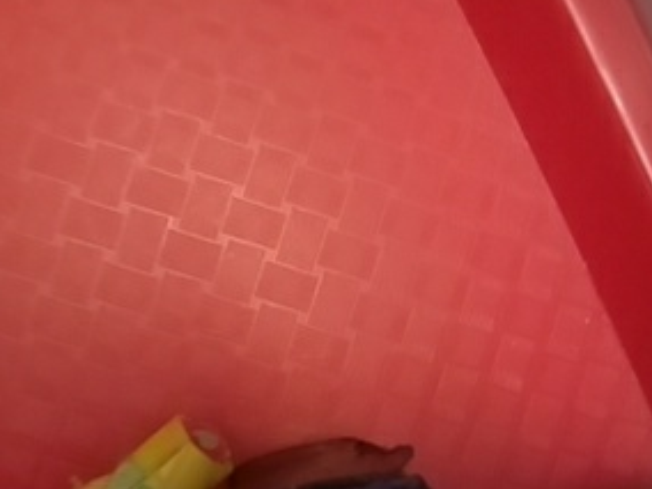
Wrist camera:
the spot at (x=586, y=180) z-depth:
0.141 m
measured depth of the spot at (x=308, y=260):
0.132 m
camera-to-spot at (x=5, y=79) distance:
0.125 m
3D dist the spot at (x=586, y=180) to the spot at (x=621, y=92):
0.016 m
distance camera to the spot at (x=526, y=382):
0.138 m
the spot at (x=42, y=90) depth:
0.126 m
